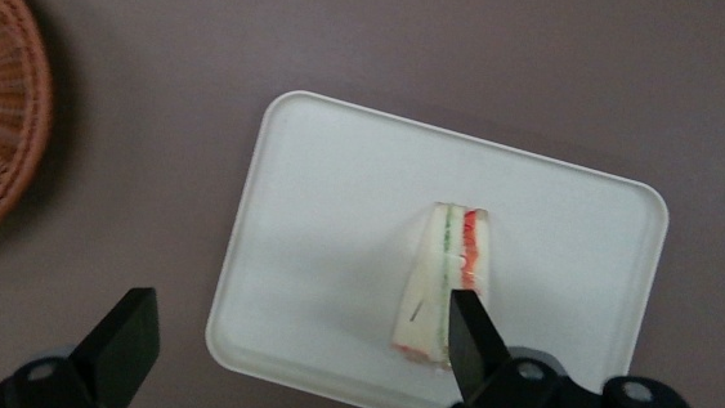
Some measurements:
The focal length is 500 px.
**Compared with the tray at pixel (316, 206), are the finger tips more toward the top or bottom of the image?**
Bottom.

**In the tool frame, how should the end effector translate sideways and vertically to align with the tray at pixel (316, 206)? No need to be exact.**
Left: 1 cm and down: 6 cm.

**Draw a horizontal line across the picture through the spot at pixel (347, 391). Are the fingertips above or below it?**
Above.

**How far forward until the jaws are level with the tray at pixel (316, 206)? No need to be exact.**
Roughly 29 cm.

